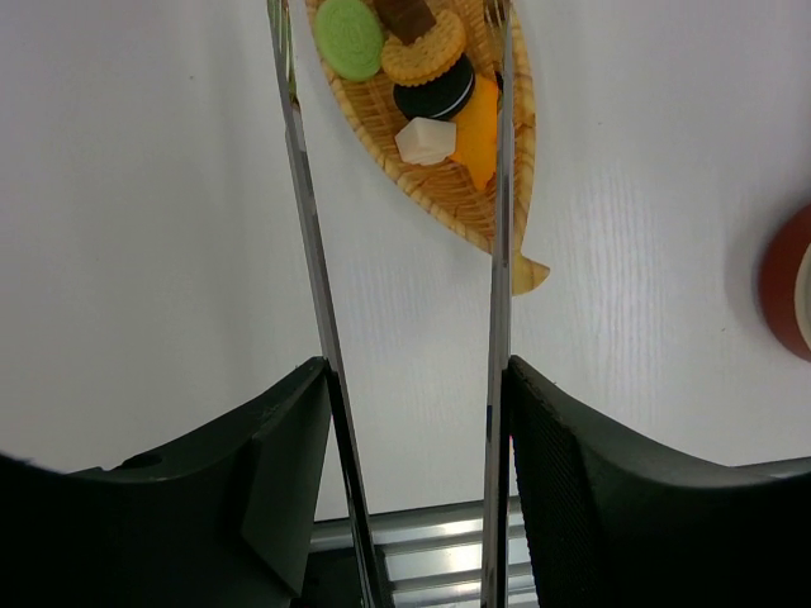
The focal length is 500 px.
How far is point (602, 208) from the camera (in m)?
0.311
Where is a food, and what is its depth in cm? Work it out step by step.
Location: (426, 142)
Edge pixels: (395, 139), (455, 144)
Apparent span = sqrt((455 - 395)^2 + (144 - 139)^2) = 60 px
Actual span: about 3.3 cm
Distance from the camera = focal length * actual span / apparent span = 500 * 3.3 / 60 = 27.5 cm
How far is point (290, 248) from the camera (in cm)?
31.5
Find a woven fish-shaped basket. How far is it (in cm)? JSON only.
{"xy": [440, 189], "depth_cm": 28.5}
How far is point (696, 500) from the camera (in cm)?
4.5
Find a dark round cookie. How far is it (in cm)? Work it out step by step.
Location: (437, 100)
Edge pixels: (402, 111), (474, 79)
Apparent span = sqrt((474 - 402)^2 + (111 - 79)^2) = 79 px
Actual span: about 4.2 cm
Distance from the camera = focal length * actual span / apparent span = 500 * 4.2 / 79 = 26.6 cm
